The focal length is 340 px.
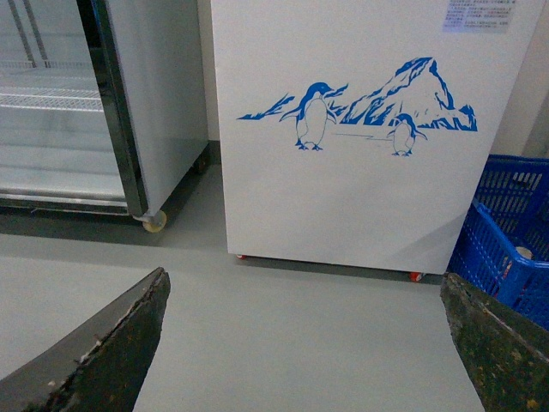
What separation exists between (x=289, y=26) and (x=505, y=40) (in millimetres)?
338

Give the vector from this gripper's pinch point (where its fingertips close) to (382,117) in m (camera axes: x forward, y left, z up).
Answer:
(0.511, -0.185, 0.189)

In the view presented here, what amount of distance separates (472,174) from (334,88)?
0.31m

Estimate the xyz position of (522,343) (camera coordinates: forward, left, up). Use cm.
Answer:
(7.1, -5.2, -2.8)

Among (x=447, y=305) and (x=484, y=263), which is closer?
(x=447, y=305)

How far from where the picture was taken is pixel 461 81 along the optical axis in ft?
1.85

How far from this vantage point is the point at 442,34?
0.54m

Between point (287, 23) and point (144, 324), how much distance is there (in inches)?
23.00

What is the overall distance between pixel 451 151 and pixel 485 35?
191 mm

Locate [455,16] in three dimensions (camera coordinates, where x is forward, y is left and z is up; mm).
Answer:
(524, -281, 300)

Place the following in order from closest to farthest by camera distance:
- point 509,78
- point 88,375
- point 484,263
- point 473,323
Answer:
point 88,375
point 473,323
point 509,78
point 484,263

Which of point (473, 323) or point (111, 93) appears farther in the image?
point (111, 93)

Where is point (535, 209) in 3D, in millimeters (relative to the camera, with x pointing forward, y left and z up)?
(915, -706, 3)

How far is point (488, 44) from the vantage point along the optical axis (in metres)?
0.53

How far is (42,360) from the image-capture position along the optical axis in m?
0.06

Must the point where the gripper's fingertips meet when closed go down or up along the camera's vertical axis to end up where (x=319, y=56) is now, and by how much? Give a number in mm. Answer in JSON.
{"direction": "up", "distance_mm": 283}

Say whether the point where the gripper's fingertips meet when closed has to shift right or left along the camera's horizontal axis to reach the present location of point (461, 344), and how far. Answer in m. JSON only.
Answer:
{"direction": "right", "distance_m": 0.040}

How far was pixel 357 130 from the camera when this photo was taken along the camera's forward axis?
2.070 feet

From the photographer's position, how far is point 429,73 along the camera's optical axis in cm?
56.4

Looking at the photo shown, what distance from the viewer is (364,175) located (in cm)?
67.9

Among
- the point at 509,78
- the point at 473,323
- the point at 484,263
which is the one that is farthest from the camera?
the point at 484,263

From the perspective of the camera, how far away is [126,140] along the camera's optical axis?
0.73 metres

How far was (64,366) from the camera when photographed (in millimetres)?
63

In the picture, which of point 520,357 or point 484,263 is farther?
point 484,263

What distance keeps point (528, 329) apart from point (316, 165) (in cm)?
60.8

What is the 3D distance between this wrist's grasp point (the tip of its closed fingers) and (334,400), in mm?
595

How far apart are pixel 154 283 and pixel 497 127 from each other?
0.68m
